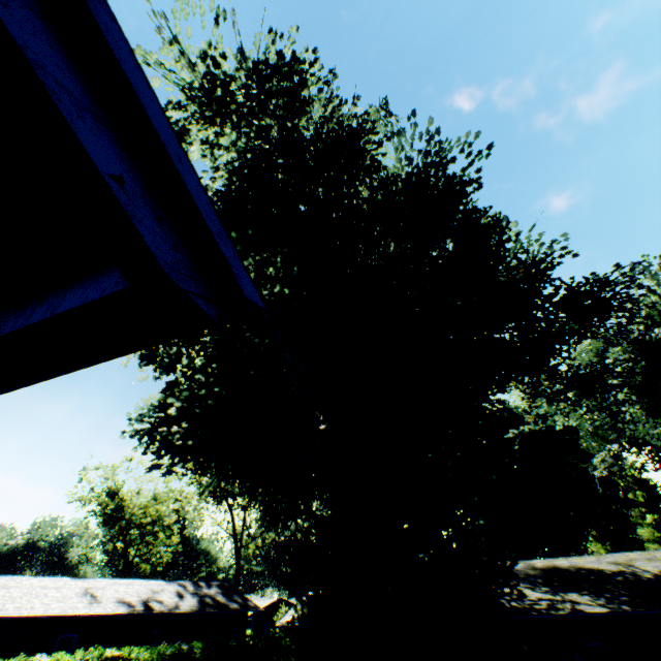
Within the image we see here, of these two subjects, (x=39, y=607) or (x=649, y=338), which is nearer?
(x=39, y=607)

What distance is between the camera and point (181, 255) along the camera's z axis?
0.83 meters

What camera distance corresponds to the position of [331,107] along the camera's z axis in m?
15.6

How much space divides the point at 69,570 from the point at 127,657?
252ft

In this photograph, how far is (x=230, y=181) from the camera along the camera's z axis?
11.8 meters

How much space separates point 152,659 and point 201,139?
2419 cm

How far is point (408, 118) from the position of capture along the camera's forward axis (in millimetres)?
17828

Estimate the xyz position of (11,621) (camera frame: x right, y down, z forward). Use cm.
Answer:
(-1817, 1658, 1884)

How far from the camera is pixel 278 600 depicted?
55156 millimetres

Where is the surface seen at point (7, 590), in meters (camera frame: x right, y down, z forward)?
(-20.28, 16.32, 20.77)

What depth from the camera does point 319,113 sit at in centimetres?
1589

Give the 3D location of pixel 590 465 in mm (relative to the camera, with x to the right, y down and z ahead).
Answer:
(24634, 12782, 31344)

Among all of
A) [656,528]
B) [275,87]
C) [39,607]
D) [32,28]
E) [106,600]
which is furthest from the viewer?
[656,528]

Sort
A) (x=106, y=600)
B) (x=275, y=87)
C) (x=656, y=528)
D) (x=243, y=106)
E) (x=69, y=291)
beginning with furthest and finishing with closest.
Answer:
(x=656, y=528) > (x=106, y=600) > (x=275, y=87) > (x=243, y=106) > (x=69, y=291)

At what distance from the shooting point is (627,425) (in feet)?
84.8

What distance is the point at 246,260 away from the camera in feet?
30.2

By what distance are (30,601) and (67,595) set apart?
2.30 metres

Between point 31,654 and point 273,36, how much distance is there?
115ft

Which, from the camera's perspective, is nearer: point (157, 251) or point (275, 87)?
point (157, 251)

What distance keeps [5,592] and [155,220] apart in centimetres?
3234

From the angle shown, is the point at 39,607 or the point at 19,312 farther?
the point at 39,607

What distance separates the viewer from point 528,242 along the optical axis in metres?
20.3

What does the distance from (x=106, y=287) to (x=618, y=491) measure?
61.6 m
